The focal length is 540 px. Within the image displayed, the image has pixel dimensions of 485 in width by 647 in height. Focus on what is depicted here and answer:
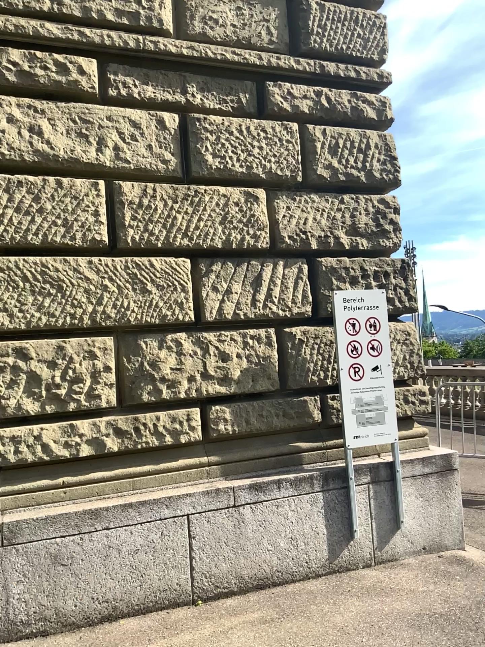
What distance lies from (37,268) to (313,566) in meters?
2.60

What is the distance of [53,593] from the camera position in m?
3.02

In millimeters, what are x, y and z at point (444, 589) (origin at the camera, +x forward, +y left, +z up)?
(3338, -1258, -1686)

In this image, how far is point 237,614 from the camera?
3.09 meters

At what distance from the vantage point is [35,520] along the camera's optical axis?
9.94 ft

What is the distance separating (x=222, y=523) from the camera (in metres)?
3.40

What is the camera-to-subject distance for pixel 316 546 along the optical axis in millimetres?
3580

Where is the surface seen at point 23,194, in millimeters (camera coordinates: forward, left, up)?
(3311, 1343, 748)

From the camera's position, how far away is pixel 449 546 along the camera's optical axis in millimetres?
3967

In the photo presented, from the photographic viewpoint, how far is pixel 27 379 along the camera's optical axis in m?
3.19

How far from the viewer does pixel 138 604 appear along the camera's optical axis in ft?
10.4

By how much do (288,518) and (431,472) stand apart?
120cm

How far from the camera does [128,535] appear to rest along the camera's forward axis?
320cm

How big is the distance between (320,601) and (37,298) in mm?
2477

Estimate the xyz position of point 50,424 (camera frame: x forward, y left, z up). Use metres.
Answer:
(3.23, 1.14, -0.65)
